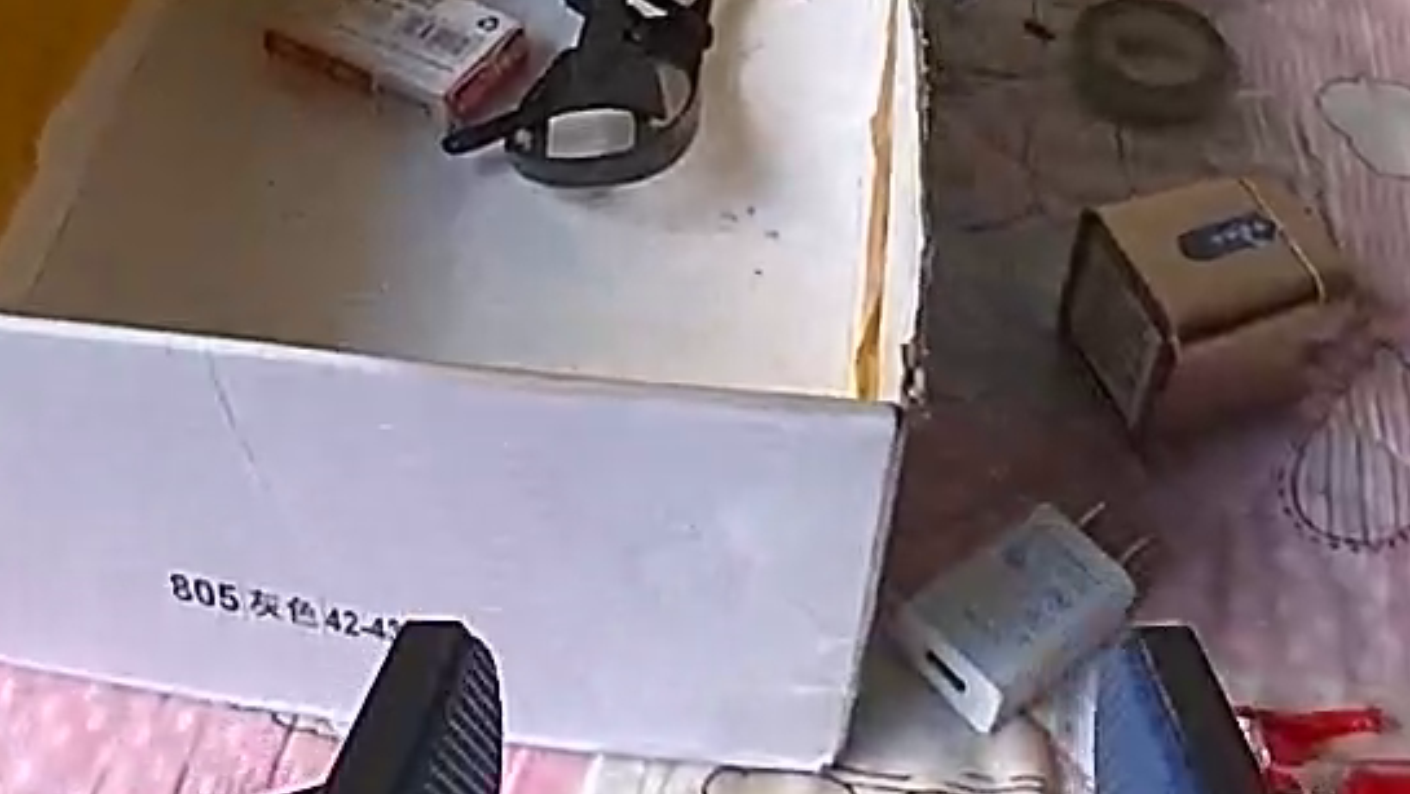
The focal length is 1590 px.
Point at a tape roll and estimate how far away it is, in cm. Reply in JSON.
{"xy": [1155, 55], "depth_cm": 46.9}
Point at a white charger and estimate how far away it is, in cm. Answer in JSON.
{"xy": [1010, 619], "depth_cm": 32.2}
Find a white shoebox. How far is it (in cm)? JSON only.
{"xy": [386, 487], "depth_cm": 24.8}
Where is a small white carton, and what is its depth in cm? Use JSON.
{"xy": [397, 32], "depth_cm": 43.9}
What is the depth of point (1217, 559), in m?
0.355
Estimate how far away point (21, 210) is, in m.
0.378
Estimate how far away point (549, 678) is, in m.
0.294
